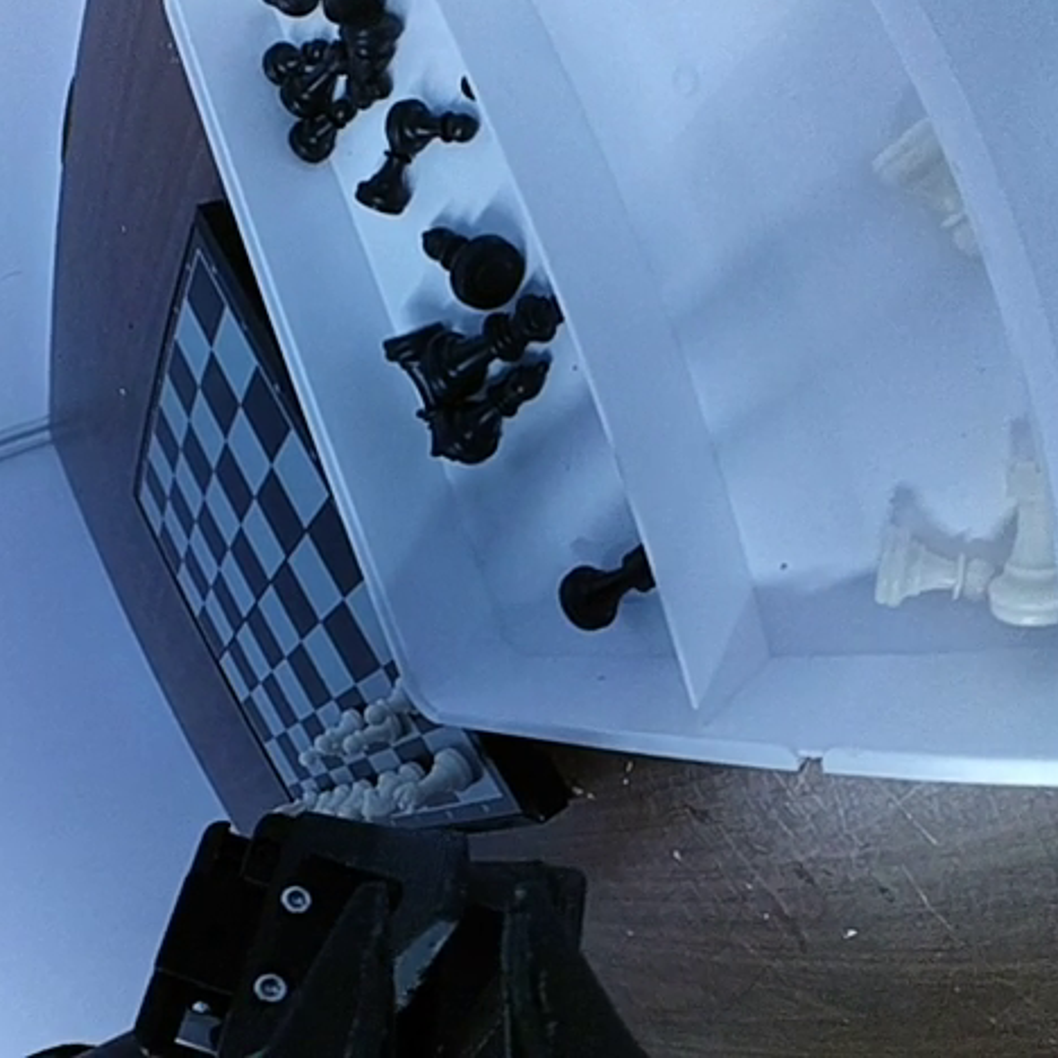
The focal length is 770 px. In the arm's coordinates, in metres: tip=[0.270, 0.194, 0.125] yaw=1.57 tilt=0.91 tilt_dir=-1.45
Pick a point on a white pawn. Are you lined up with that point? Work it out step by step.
White pawn: at (1025, 595)
Spot straight below the gripper: (842, 600)
Gap right in the picture ≈ 0.038 m
Gap up in the picture ≈ 0.026 m
Picture right, in the arm's axes = (cos(yaw), sin(yaw)) = (cos(1.57), sin(1.57)) = (0.001, 1.000)
Picture up, in the arm's axes = (-sin(yaw), cos(yaw)) = (-1.000, 0.001)
Move = gap right × picture right + gap up × picture up = 0.038 × (0.001, 1.000) + 0.026 × (-1.000, 0.001) = (-0.026, 0.038) m
New position = tip + move = (0.270, 0.194) + (-0.026, 0.038) = (0.244, 0.232) m
Distance to move = √((-0.026)² + 0.038²) = 0.046 m
Lined up (within 0.02 m)? 0.046 ≥ 0.02, so no
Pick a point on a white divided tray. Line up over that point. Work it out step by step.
White divided tray: at (783, 369)
Spot straight below the gripper: (842, 600)
Gap right in the picture ≈ -0.025 m
Gap up in the picture ≈ 0.045 m
Picture right, in the arm's axes = (cos(yaw), sin(yaw)) = (cos(1.57), sin(1.57)) = (0.001, 1.000)
Picture up, in the arm's axes = (-sin(yaw), cos(yaw)) = (-1.000, 0.001)
Move = gap right × picture right + gap up × picture up = -0.025 × (0.001, 1.000) + 0.045 × (-1.000, 0.001) = (-0.045, -0.025) m
New position = tip + move = (0.270, 0.194) + (-0.045, -0.025) = (0.225, 0.169) m
Distance to move = √((-0.045)² + (-0.025)²) = 0.051 m
Lined up before moving (within 0.02 m)? 0.051 ≥ 0.02, so no
